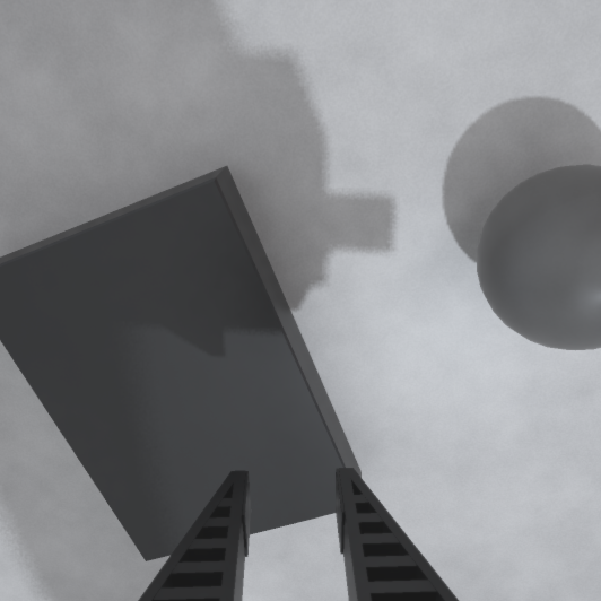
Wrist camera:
### For alignment with the box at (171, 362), how much vertical motion in the tool frame does the gripper need?
I'd say 1.2 cm up.

### Give me the fingertip distance to the ball.
About 10.1 cm straight-line.

### how far do my fingers have to go to hit point (329, 237), each way
I'd say 1.5 cm right, 5.3 cm up and 7.2 cm forward.

### how far in front of the tool tip is the box, along the approach
Looks like 5.5 cm.

### Up or down in my own frame, to aim at point (28, 7)?
The answer is up.

